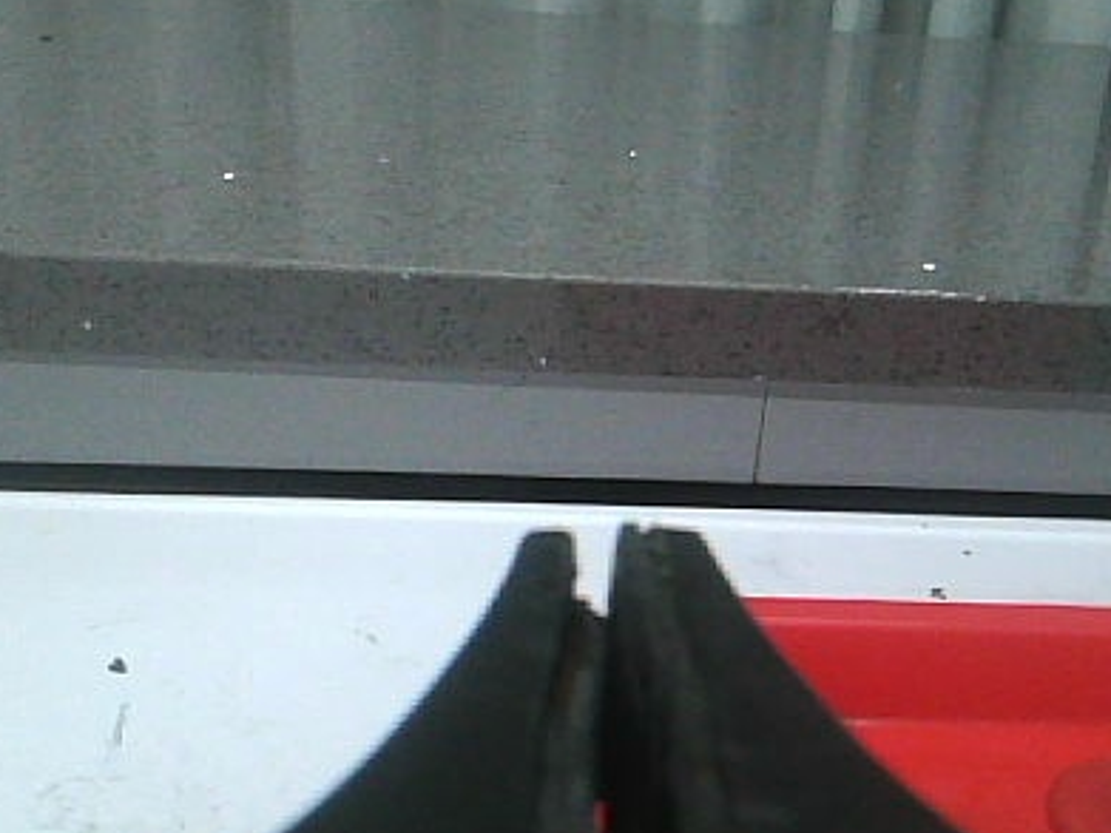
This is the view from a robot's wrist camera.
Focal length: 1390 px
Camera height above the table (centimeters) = 26
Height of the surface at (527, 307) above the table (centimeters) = 8
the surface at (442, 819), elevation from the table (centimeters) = 21
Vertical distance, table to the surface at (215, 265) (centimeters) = 9
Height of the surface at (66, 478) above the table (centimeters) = 0
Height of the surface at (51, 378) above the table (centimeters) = 4
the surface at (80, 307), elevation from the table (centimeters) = 8
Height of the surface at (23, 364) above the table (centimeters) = 5
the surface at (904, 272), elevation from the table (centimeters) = 10
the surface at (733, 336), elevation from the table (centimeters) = 8
